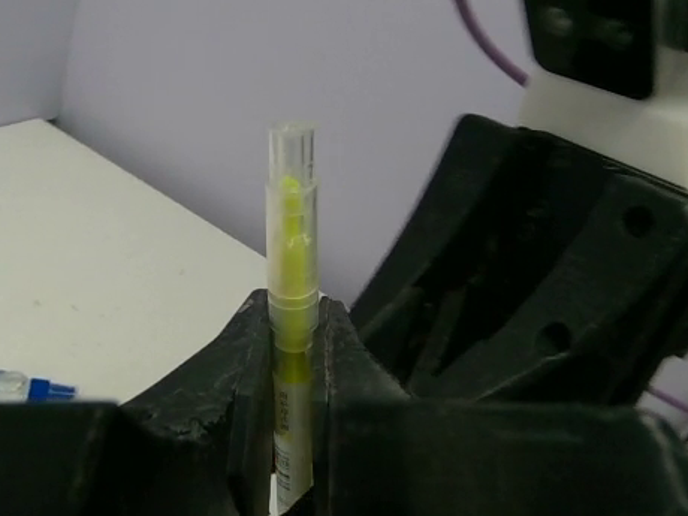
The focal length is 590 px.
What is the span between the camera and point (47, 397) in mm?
496

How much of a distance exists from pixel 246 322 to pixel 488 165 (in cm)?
8.6

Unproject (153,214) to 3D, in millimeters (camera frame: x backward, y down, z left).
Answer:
(-804, -60, 265)

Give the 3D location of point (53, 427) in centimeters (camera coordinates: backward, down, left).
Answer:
(-3.3, 1.0, 1.7)

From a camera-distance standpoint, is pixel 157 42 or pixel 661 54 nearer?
pixel 661 54

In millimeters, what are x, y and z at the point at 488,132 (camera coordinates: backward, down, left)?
(-171, -36, -42)

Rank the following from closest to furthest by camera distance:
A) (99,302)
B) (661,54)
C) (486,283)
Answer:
(661,54), (486,283), (99,302)

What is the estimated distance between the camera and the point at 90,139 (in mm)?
912

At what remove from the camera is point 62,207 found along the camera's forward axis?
73.6cm

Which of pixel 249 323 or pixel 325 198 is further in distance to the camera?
pixel 325 198

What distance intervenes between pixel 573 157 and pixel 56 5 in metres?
0.84

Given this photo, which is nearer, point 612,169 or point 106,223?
point 612,169

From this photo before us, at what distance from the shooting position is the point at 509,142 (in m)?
0.17

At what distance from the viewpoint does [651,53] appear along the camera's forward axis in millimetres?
144

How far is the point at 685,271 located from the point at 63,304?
0.60 meters

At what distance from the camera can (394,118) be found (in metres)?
0.73

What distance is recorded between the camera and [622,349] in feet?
0.49

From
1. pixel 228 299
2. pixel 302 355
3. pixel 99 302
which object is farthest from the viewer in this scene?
pixel 228 299

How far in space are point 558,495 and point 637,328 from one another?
5.16 inches

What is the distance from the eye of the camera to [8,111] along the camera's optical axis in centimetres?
81.7

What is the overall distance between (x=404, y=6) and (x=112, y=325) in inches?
19.09

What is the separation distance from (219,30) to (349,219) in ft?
1.00

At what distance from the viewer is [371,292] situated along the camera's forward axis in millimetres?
169
